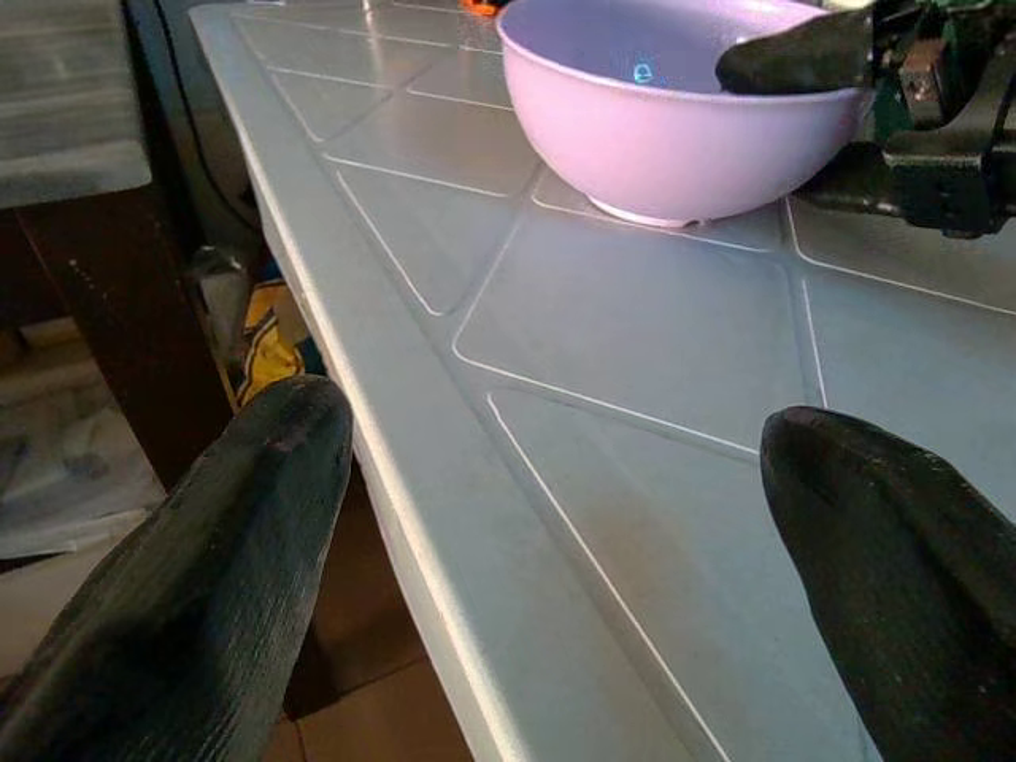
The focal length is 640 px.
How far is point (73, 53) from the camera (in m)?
0.42
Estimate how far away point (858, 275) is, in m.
0.23
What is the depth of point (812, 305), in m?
0.22
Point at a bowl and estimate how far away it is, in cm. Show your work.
Location: (623, 107)
Edge pixels: (516, 113), (862, 113)
Apparent size = 862 - 516 = 346 px
Physical size ~ 12.1 cm
Distance from the camera = focal length * physical size / apparent size = 640 * 12.1 / 346 = 22.4 cm
